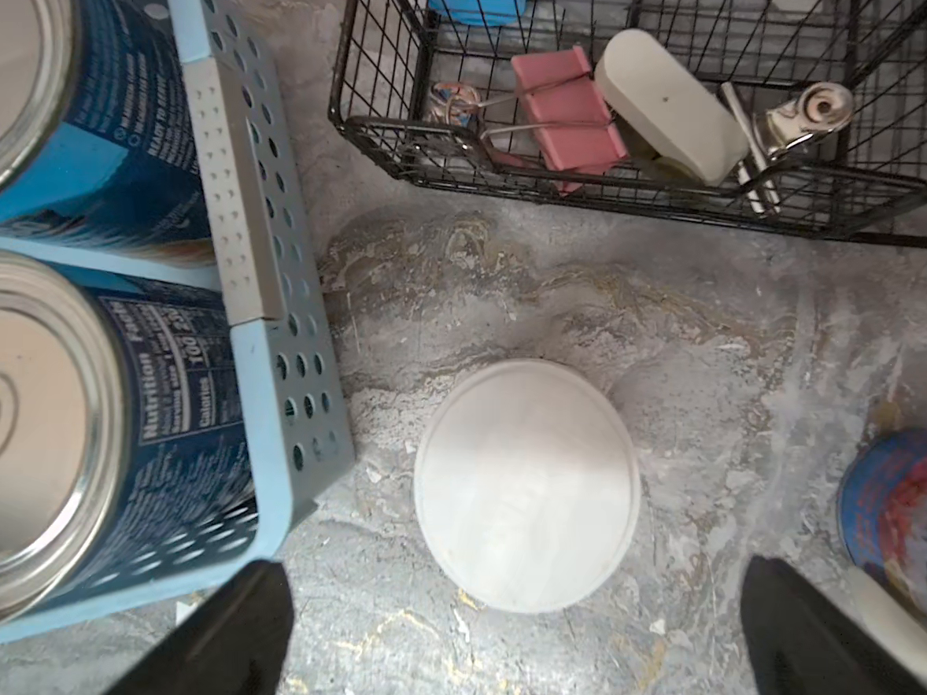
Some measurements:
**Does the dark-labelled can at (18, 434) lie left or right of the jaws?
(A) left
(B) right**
A

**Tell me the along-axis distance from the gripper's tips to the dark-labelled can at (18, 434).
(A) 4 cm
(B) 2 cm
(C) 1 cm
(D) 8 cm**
A

